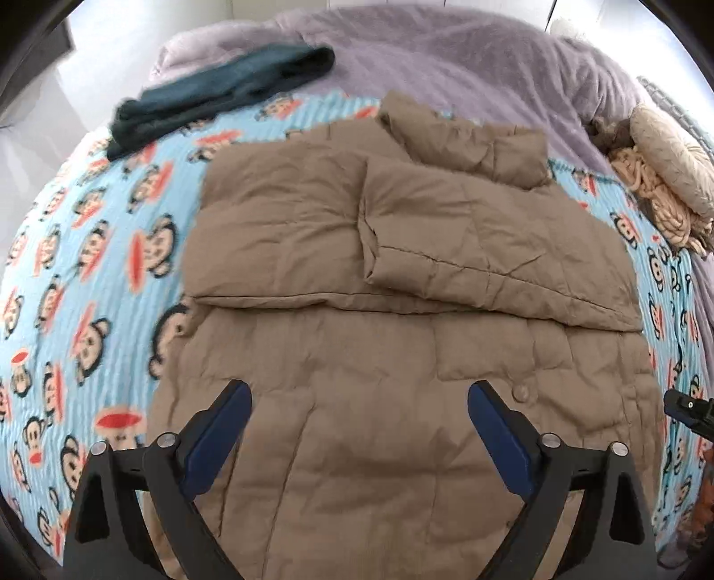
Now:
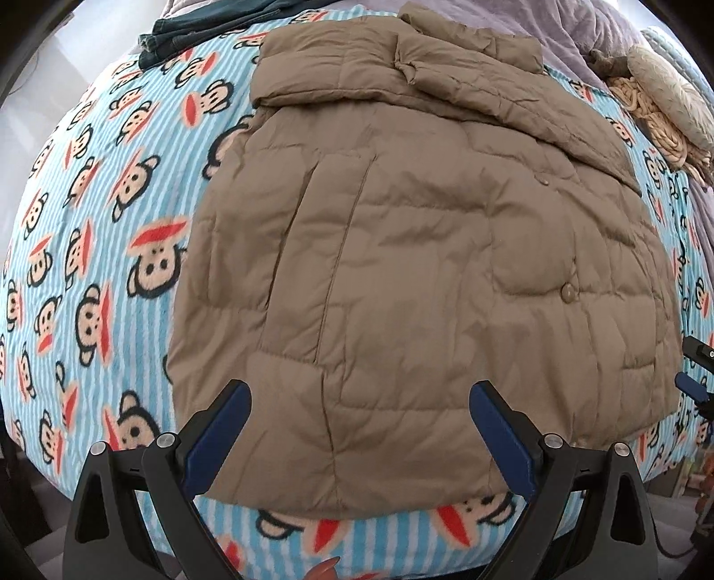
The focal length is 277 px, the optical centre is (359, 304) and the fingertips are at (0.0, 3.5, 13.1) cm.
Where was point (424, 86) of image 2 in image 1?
[385, 283]
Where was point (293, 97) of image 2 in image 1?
[223, 301]
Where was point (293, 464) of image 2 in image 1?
out of view
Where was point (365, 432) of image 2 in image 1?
out of view
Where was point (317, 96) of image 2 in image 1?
[249, 304]
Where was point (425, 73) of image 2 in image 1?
[389, 260]
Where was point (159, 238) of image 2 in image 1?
[120, 425]
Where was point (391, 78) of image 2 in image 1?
[344, 266]
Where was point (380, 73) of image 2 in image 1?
[331, 259]
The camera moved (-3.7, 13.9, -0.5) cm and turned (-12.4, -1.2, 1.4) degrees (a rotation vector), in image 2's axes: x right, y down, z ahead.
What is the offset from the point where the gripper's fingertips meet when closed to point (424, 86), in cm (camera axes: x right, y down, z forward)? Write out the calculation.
Match in image 1: (385, 283)
Lens distortion: too large to triangulate
Depth by eye ≈ 18.4 cm
Right of the camera ≈ 5.7 cm
Down from the camera ≈ -19.4 cm
Offset = (right, down, depth) - fingertips = (5.7, -19.4, 18.4) - (0.0, 3.5, 13.1) = (5.7, -22.9, 5.3) cm
Between the fingers? no
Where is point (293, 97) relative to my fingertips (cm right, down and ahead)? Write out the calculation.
Match in image 1: (223, 301)
Lens distortion: too large to triangulate
Depth by eye ≈ 18.3 cm
Right of the camera ≈ -5.7 cm
Down from the camera ≈ -17.7 cm
Offset = (right, down, depth) - fingertips = (-5.7, -17.7, 18.3) - (0.0, 3.5, 13.1) = (-5.7, -21.2, 5.2) cm
Between the fingers? no
